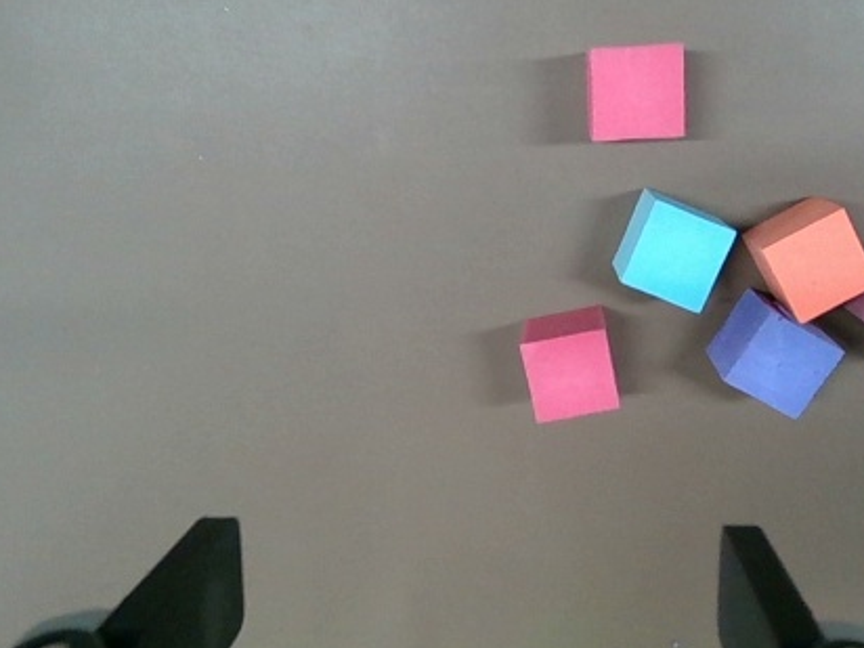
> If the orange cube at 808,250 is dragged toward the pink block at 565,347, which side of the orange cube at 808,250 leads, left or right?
left
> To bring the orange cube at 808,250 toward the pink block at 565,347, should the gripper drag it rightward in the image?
no
